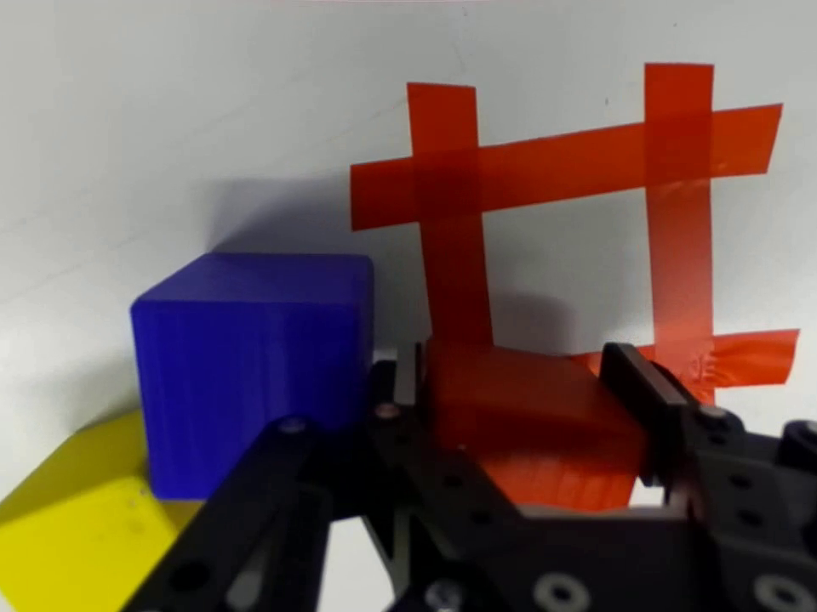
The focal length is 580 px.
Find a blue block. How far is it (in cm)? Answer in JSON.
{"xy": [254, 324], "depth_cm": 12.5}
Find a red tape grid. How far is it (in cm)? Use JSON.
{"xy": [462, 179], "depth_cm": 16.4}
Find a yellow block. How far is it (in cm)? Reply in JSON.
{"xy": [69, 545], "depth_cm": 14.0}
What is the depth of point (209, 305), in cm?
12.4
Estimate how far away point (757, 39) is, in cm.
15.3
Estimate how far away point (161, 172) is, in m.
0.163
